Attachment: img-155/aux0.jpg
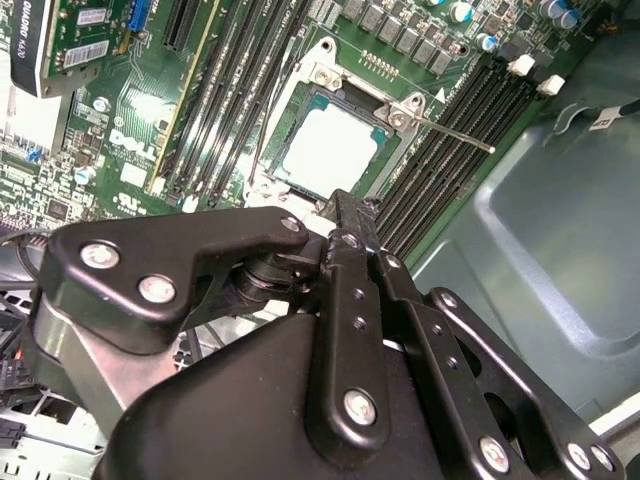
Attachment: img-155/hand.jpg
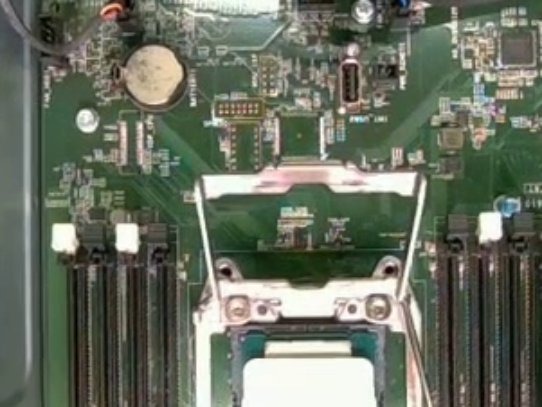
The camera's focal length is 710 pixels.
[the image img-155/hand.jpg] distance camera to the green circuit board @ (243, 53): 24.4 centimetres
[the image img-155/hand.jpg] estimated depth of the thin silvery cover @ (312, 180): 23.4 centimetres
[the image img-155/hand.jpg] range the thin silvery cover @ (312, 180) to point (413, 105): 4.4 centimetres
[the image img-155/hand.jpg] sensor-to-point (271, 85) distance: 24.3 centimetres
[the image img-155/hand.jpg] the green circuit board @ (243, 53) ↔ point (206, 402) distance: 11.9 centimetres
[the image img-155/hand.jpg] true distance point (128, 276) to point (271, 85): 8.0 centimetres
